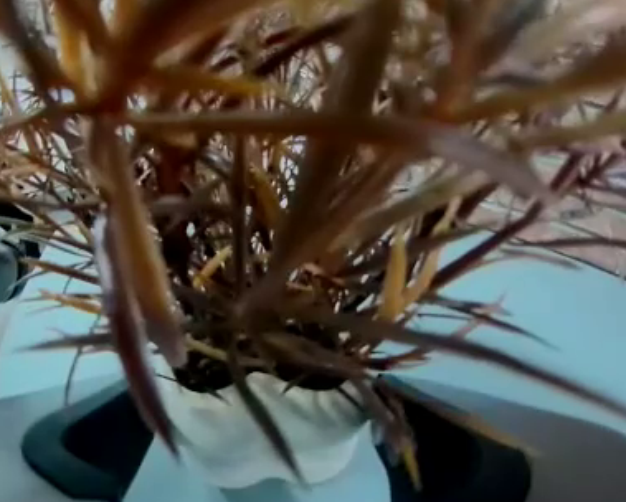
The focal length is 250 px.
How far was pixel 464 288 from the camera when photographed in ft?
0.938

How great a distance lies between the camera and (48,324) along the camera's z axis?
16.3 centimetres

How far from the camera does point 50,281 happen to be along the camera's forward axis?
0.221 meters

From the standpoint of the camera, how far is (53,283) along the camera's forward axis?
22.0cm

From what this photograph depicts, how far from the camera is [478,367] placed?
0.173 meters
